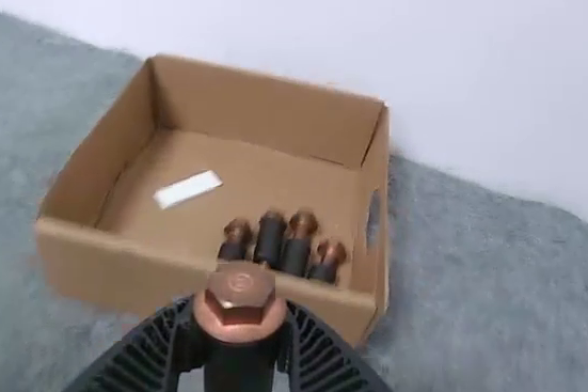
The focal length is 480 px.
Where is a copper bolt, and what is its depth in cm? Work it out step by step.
Location: (302, 223)
Edges: (289, 223), (317, 223)
Size in the image = 317 − 289 = 28 px
Actual size ≈ 2.0 cm
Depth = focal length × actual size ÷ size in the image = 480 × 2.0 ÷ 28 = 34.3 cm
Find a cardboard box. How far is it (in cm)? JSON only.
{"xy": [290, 145], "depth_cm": 41.4}
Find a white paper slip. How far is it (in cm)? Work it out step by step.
Location: (202, 183)
Edges: (156, 201), (217, 176)
Size in the image = √((217 − 156)² + (201 − 176)²) = 66 px
Actual size ≈ 5.3 cm
Depth = focal length × actual size ÷ size in the image = 480 × 5.3 ÷ 66 = 38.5 cm
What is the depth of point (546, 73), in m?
0.359
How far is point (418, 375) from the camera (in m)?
0.299
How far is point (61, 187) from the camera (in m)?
0.282
